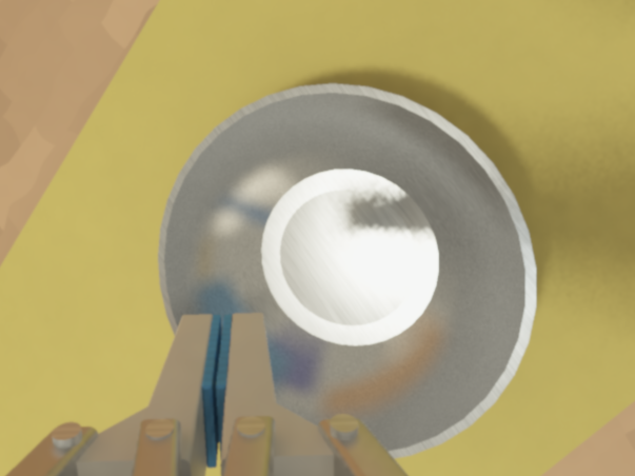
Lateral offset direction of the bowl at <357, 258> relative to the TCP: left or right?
Right
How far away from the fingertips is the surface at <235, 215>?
0.107 metres
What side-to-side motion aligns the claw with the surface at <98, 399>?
Left: 0.076 metres
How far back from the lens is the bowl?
0.234 metres
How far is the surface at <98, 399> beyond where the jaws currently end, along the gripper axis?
0.136 metres
